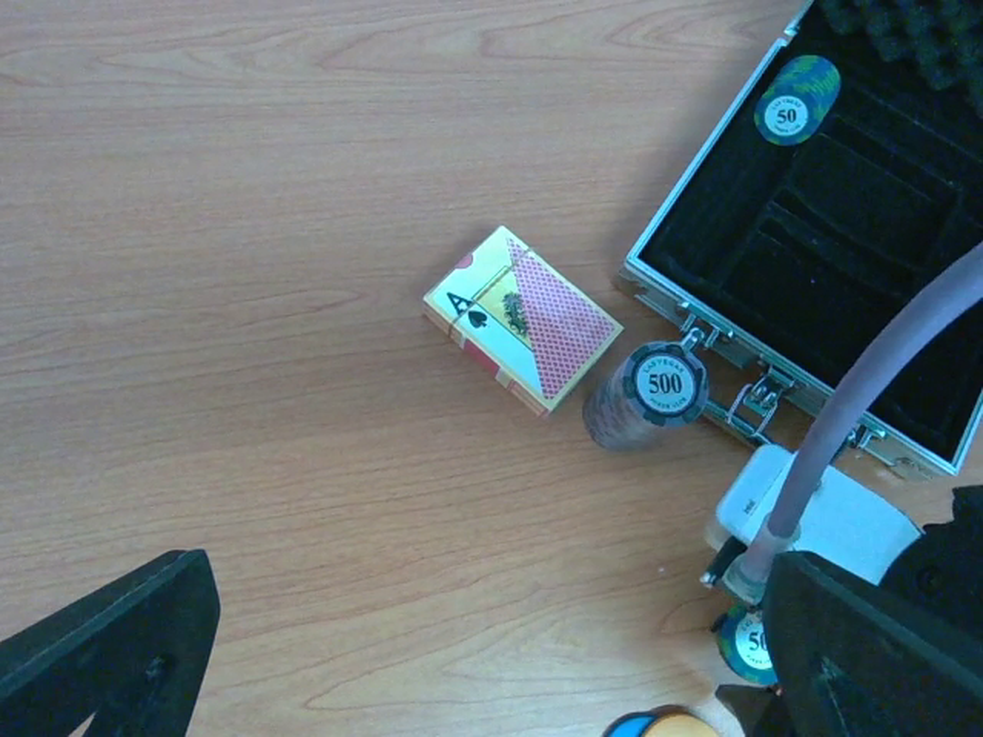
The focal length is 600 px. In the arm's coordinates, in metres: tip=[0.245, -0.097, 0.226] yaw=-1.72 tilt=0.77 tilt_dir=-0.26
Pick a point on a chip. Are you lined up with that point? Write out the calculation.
Chip: at (748, 642)
Where the gripper would land if it went straight down: (441, 579)
Gap right in the image: about 0.145 m
Gap up in the image: about -0.028 m
Image right, in the arm's axes = (cos(yaw), sin(yaw)) = (cos(-1.72), sin(-1.72)) = (-0.149, -0.989)
Image up, in the arm's axes = (-sin(yaw), cos(yaw)) = (0.989, -0.149)
Move = gap right * image right + gap up * image up = 0.145 * (-0.149, -0.989) + (-0.028) * (0.989, -0.149) = (-0.049, -0.139) m
New position = tip + move = (0.245, -0.097) + (-0.049, -0.139) = (0.196, -0.236) m
Distance to move = sqrt((-0.049)^2 + (-0.139)^2) = 0.147 m
Lined up (within 0.02 m)? 0.147 >= 0.02, so no
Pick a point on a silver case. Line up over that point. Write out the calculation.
Silver case: at (830, 261)
Where the gripper would land if it went straight down: (441, 579)
Gap right in the image: about 0.229 m
Gap up in the image: about 0.182 m
Image right, in the arm's axes = (cos(yaw), sin(yaw)) = (cos(-1.72), sin(-1.72)) = (-0.149, -0.989)
Image up, in the arm's axes = (-sin(yaw), cos(yaw)) = (0.989, -0.149)
Move = gap right * image right + gap up * image up = 0.229 * (-0.149, -0.989) + 0.182 * (0.989, -0.149) = (0.146, -0.254) m
New position = tip + move = (0.245, -0.097) + (0.146, -0.254) = (0.391, -0.351) m
Distance to move = sqrt(0.146^2 + (-0.254)^2) = 0.293 m
Lined up to begin with (within 0.02 m)? 0.293 >= 0.02, so no
